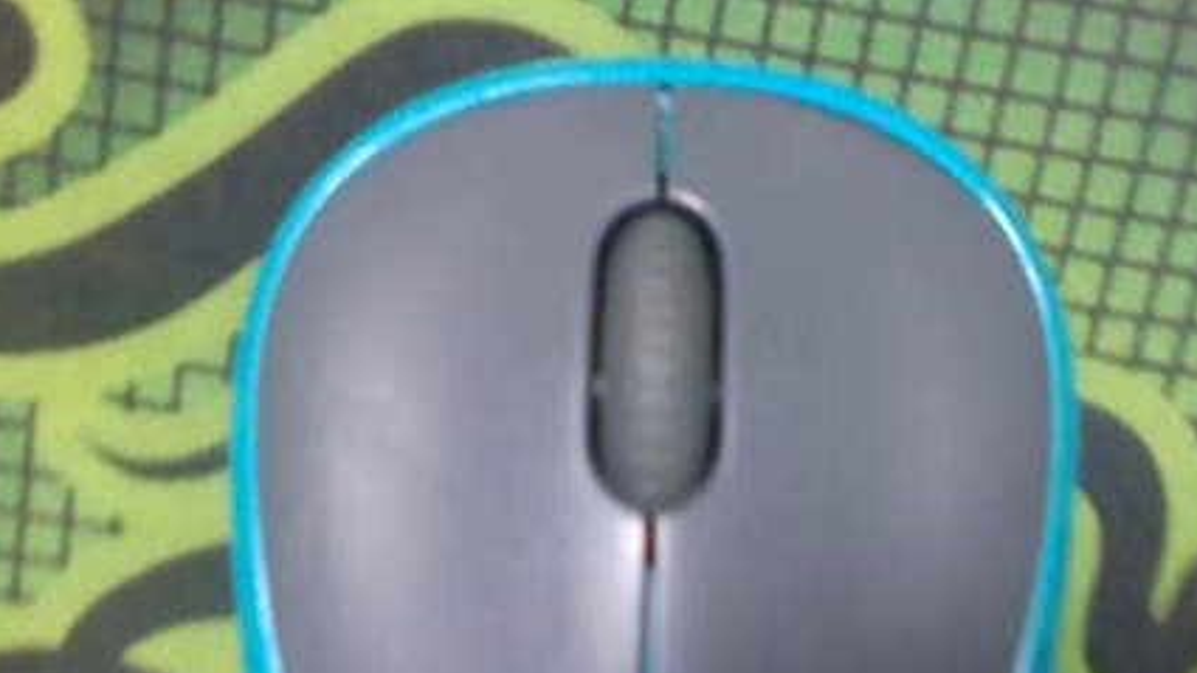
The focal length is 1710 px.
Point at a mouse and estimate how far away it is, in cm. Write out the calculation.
Pixel: (654, 446)
Edges: (237, 589), (1060, 589)
Size in the image = 1060 − 237 = 823 px
Physical size ≈ 5.2 cm
Distance = focal length × physical size / size in the image = 1710 × 5.2 / 823 = 10.8 cm
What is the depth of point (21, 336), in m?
0.129
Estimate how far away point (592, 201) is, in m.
0.106
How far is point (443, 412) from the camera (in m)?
0.105
